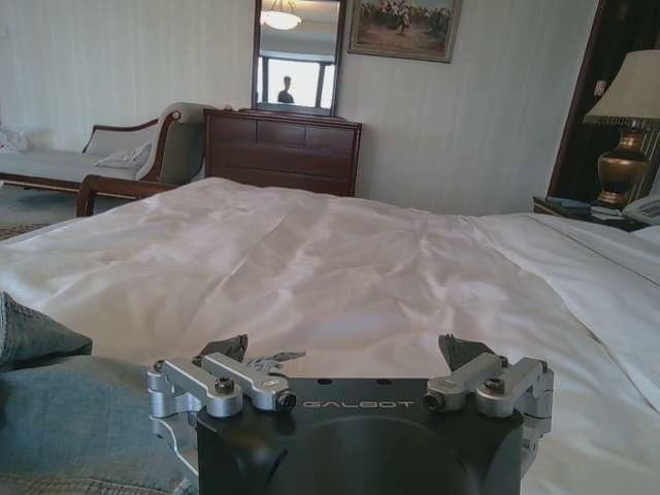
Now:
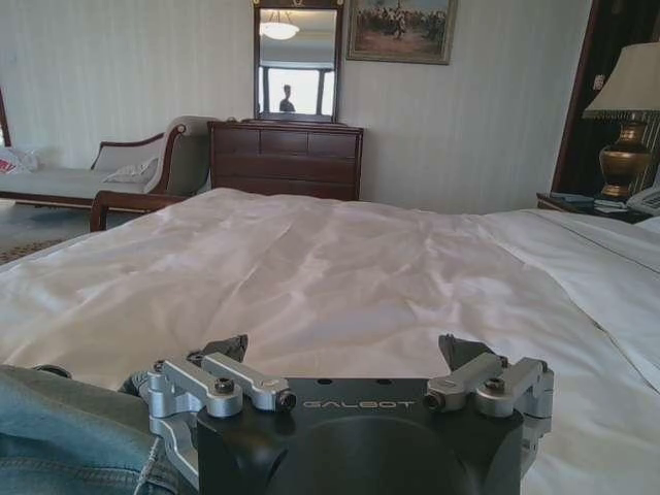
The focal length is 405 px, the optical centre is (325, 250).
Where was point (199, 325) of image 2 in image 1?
[179, 321]
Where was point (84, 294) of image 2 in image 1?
[58, 283]
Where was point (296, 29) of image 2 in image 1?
[298, 19]
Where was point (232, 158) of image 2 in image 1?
[227, 148]
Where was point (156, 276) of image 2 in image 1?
[137, 267]
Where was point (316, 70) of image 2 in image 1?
[316, 63]
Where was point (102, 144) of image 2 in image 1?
[95, 128]
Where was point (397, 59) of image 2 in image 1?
[399, 55]
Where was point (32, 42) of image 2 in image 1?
[25, 19]
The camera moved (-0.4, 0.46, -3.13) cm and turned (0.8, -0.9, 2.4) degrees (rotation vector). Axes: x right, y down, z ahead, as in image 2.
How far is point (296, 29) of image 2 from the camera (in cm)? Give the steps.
Match in image 1: (298, 19)
Lens distortion: small
Without the rotation = (298, 19) rotated by (-0.8, 0.9, -2.4) degrees = (295, 28)
Shift in x = 295 − 296 = -1 px, too small to triangulate
Depth ≈ 316.3 cm
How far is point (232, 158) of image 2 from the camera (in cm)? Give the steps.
Match in image 1: (227, 148)
Lens distortion: small
Without the rotation = (227, 148) rotated by (-0.8, 0.9, -2.4) degrees = (230, 158)
Shift in x = 230 − 232 = -2 px, too small to triangulate
Depth ≈ 307.6 cm
